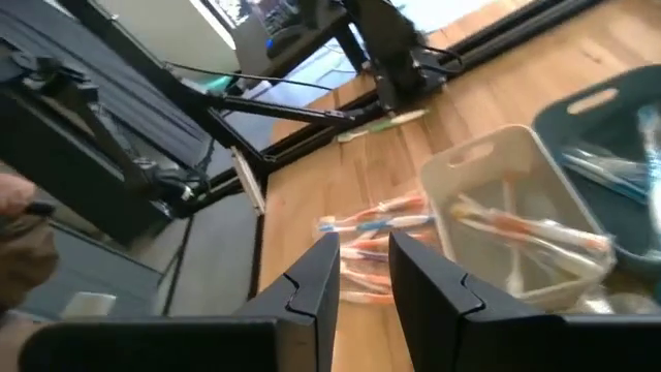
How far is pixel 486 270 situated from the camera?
0.365 m

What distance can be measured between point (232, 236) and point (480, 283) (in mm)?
2196

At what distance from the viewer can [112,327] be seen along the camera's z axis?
0.034 metres

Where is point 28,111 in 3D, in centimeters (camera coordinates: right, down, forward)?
(-193.6, -46.5, 206.9)

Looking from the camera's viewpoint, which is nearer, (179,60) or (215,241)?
(215,241)

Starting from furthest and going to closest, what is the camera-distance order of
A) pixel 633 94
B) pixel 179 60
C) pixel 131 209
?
1. pixel 179 60
2. pixel 131 209
3. pixel 633 94

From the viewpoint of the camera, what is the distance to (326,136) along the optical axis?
696mm

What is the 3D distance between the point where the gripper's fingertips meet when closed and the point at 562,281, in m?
0.274

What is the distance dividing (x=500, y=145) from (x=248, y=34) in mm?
1093

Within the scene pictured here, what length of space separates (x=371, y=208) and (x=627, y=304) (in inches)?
13.20

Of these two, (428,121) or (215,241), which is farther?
(215,241)

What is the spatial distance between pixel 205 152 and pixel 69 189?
102.4 centimetres

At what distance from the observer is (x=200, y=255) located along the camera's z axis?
219.8 cm

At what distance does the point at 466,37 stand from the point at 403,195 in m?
0.356

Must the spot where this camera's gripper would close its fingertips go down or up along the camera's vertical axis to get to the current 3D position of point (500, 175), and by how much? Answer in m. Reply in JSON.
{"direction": "up", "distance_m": 0.032}

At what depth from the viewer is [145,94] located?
9.028 ft

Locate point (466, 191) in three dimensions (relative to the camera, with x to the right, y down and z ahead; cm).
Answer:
(16.9, 0.8, 43.6)

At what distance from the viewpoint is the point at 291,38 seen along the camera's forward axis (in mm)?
955

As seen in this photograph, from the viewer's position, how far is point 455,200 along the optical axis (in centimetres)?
43.4

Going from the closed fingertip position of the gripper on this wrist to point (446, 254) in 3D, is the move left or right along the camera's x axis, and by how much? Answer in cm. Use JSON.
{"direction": "right", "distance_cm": 11.2}

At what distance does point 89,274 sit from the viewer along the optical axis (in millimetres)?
1961

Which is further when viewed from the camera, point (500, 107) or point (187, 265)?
point (187, 265)

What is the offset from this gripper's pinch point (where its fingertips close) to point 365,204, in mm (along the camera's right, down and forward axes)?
(36, 12, 444)

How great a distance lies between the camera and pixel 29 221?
1.726 feet

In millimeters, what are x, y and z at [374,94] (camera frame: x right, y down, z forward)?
(78, -190, 699)

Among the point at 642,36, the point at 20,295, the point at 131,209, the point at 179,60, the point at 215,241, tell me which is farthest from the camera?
the point at 179,60

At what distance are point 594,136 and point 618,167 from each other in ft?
0.186
